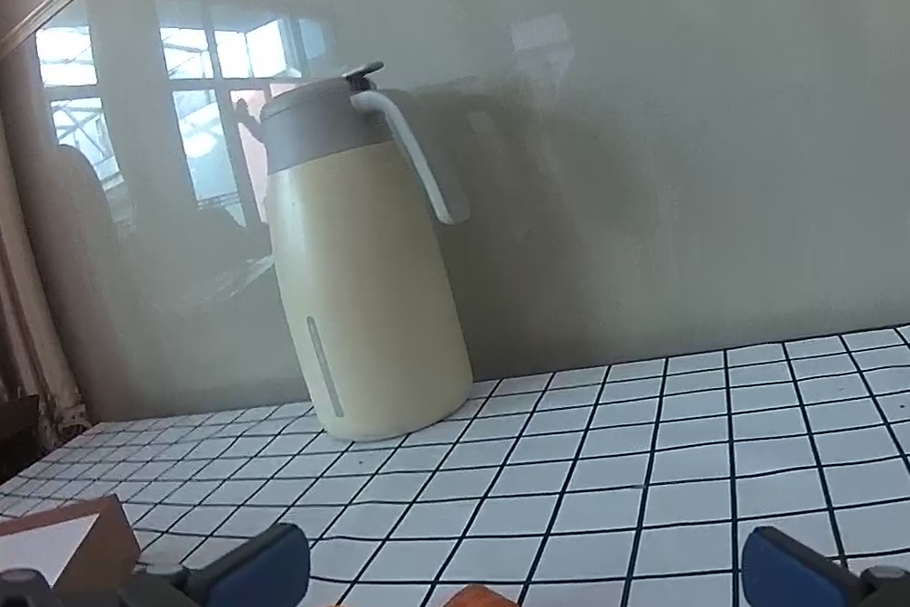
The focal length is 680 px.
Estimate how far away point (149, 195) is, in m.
0.655
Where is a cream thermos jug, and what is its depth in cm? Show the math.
Pixel: (365, 290)
Edges: (275, 266), (436, 241)
Size in the image = √((436 - 275)² + (266 - 241)²) = 163 px
Actual size ≈ 12.5 cm
Distance from the camera = focal length × actual size / size in the image = 680 × 12.5 / 163 = 52.1 cm
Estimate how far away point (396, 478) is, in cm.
44.0
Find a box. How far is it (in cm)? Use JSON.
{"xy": [84, 547], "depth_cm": 32.1}
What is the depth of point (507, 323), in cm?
59.8
